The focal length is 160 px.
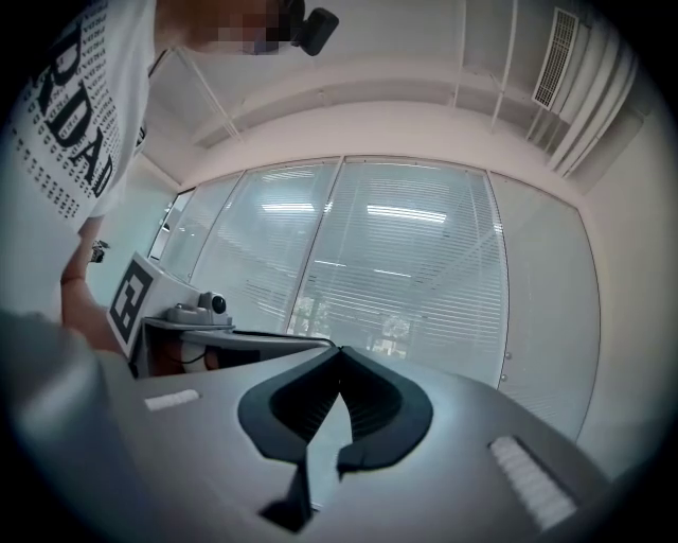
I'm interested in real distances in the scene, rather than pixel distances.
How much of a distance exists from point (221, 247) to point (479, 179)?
201.1cm

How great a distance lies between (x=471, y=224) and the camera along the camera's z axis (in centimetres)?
77.4

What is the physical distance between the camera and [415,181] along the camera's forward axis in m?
0.929

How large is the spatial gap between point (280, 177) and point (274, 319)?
44.30 inches

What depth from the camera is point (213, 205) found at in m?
1.328

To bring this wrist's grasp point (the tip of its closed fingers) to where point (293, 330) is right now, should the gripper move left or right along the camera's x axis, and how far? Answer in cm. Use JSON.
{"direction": "left", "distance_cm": 23.3}

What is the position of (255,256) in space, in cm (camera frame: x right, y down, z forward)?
(-56.0, -8.3, 98.5)

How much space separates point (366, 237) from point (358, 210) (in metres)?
0.191

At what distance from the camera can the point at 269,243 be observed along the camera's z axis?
3.254 ft

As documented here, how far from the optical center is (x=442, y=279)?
728 mm

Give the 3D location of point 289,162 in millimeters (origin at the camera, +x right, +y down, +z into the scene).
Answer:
(-450, -942, 1236)

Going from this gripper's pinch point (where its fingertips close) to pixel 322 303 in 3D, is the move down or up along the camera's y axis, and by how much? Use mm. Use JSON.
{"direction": "down", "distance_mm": 127}

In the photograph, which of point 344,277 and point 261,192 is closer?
point 344,277

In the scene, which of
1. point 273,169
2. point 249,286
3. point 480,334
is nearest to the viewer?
point 480,334

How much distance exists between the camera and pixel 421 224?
0.835m

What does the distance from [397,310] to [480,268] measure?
1.695ft

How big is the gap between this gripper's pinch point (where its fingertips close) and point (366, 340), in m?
0.679

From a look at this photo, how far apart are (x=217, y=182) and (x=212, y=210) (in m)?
0.482

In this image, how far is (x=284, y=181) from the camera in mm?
1167

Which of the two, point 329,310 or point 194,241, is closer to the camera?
point 329,310

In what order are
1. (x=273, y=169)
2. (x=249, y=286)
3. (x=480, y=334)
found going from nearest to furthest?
(x=480, y=334) < (x=249, y=286) < (x=273, y=169)

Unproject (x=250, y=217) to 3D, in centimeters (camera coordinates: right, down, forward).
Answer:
(-69.7, -39.4, 111.7)

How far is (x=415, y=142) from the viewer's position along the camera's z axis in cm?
102.0

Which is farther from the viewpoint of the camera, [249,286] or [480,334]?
[249,286]

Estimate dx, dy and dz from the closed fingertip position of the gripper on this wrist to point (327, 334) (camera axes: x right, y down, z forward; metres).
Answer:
(-0.054, 0.270, 0.641)

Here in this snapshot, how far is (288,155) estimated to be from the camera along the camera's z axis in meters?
1.272

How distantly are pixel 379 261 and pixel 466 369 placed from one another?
2.302 feet
